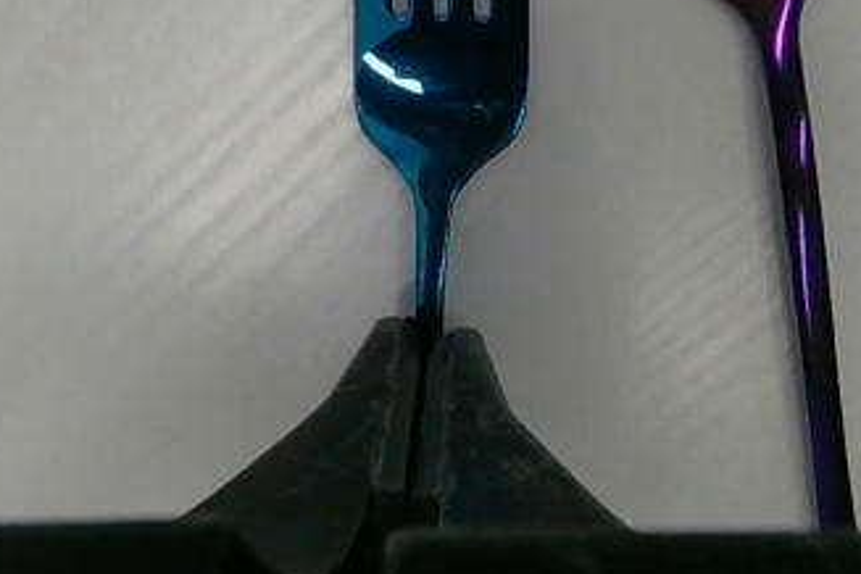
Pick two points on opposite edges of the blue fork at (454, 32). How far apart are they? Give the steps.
Physical size ≈ 2.3 cm
Opposite edges: (356, 32), (527, 32)
Size in pixels = 527 − 356 = 171 px
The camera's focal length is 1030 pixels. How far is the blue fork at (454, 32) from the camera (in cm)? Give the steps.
Depth = focal length × physical size / size in pixels = 1030 × 2.3 / 171 = 13.9 cm
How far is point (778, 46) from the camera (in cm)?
13.9
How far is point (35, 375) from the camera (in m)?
0.160
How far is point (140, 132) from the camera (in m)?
0.149
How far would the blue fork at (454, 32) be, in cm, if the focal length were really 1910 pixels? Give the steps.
Depth = focal length × physical size / size in pixels = 1910 × 2.3 / 171 = 25.7 cm
